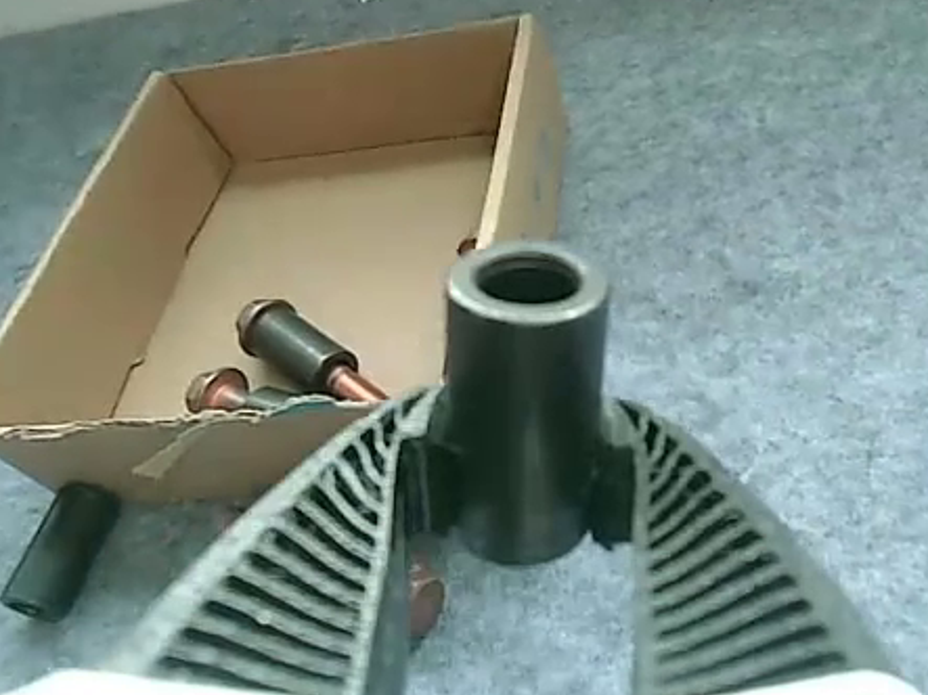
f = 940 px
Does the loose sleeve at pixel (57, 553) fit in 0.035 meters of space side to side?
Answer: yes
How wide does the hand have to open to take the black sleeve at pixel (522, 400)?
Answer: ~0.018 meters
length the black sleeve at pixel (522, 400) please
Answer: ~0.039 meters
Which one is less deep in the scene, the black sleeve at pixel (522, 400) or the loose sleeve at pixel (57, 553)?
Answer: the black sleeve
